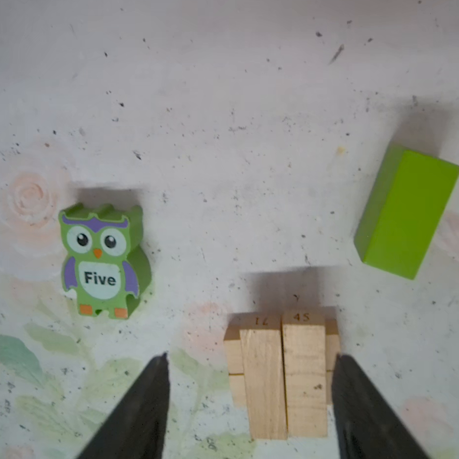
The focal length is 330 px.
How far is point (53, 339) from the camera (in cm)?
25.4
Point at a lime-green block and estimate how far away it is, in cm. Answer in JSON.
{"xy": [415, 180], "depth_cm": 16.3}
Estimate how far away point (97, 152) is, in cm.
21.6
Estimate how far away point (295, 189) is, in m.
0.203
